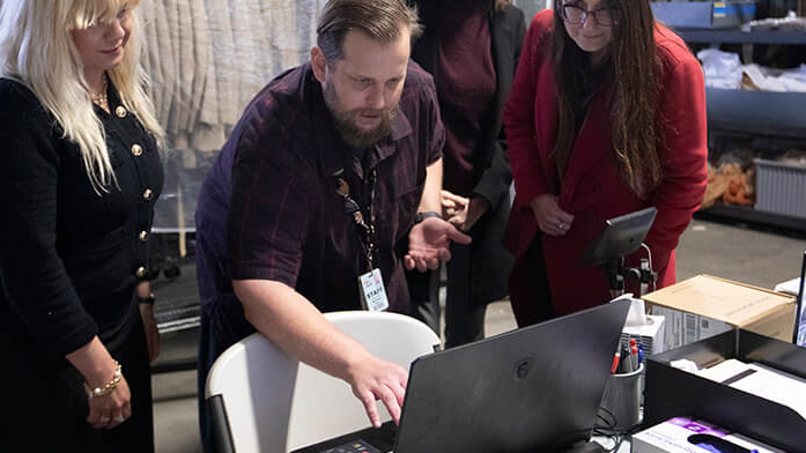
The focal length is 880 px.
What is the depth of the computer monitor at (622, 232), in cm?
167.0
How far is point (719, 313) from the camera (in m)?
1.564
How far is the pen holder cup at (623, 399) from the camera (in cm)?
141.8
